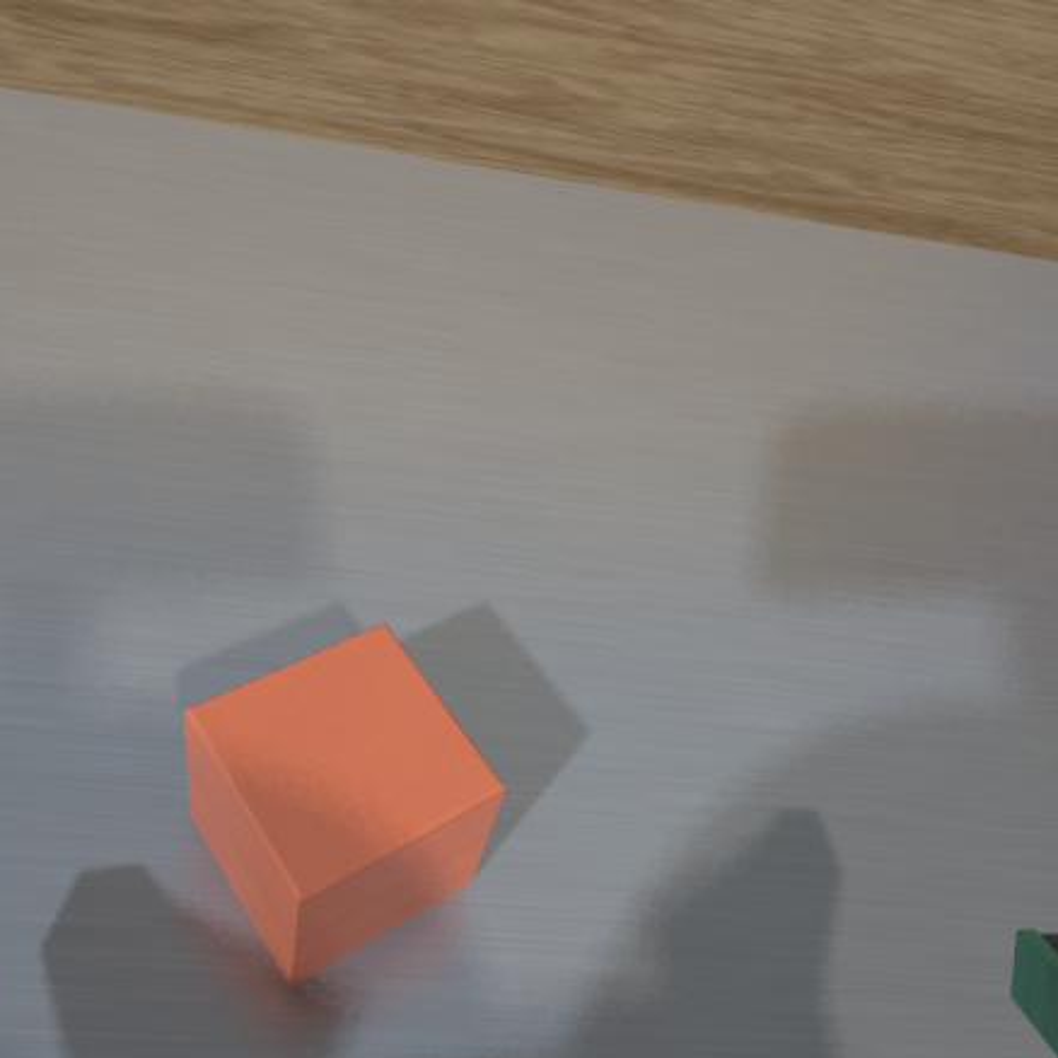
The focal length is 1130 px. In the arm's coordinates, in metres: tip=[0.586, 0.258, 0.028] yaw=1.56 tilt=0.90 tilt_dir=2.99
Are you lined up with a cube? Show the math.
Cube: at (336, 798)
Spot straight below the gripper: (463, 1043)
Error right in the picture ≈ -0.019 m
Error up in the picture ≈ 0.018 m
Picture right, in the arm's axes = (cos(yaw), sin(yaw)) = (cos(1.56), sin(1.56)) = (0.011, 1.000)
Picture up, in the arm's axes = (-sin(yaw), cos(yaw)) = (-1.000, 0.011)
Move = error right × picture right + error up × picture up = -0.019 × (0.011, 1.000) + 0.018 × (-1.000, 0.011) = (-0.018, -0.019) m
Goal = tip + move = (0.586, 0.258) + (-0.018, -0.019) = (0.568, 0.239) m
Distance to move = √((-0.018)² + (-0.019)²) = 0.026 m
Lined up (within 0.02 m)? 0.026 ≥ 0.02, so no
